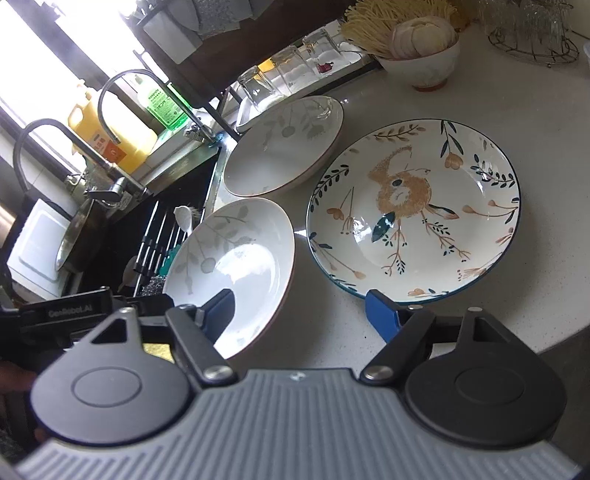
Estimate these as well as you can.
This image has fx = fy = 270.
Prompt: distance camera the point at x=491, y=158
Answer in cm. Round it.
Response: approx. 18cm

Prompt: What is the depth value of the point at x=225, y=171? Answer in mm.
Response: approx. 374mm

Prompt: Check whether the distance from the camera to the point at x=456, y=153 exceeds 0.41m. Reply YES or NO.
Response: NO

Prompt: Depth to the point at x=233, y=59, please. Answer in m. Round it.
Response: approx. 0.43m

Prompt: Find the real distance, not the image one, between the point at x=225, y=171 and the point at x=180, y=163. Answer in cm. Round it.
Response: approx. 33cm

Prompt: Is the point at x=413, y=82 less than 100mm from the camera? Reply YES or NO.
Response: NO

